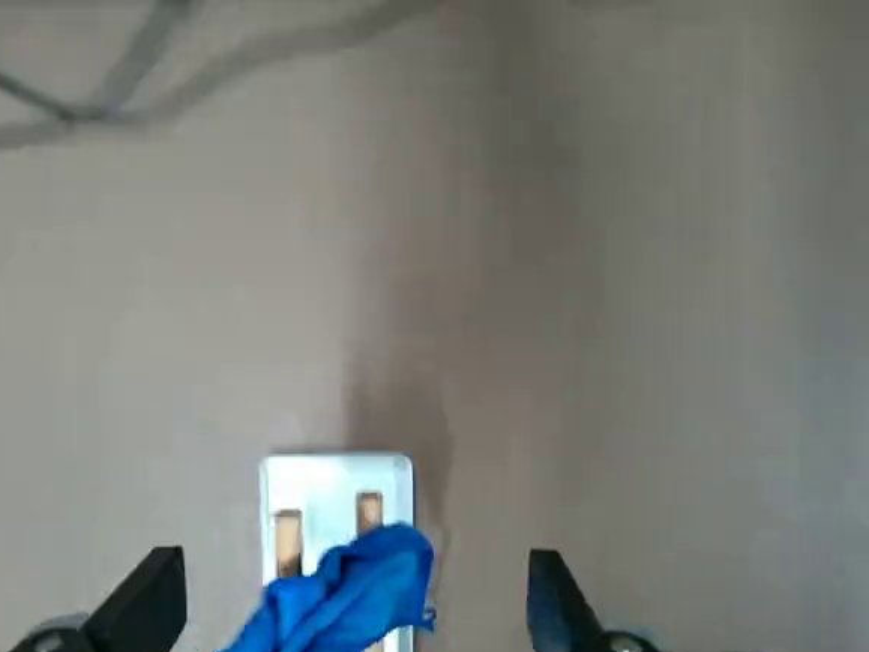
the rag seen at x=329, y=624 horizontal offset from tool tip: left: 2.2 cm
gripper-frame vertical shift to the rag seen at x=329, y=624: down: 8.3 cm
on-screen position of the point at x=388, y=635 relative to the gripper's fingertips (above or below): below
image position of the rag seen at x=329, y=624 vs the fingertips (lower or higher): lower
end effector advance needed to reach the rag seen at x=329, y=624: 10.5 cm
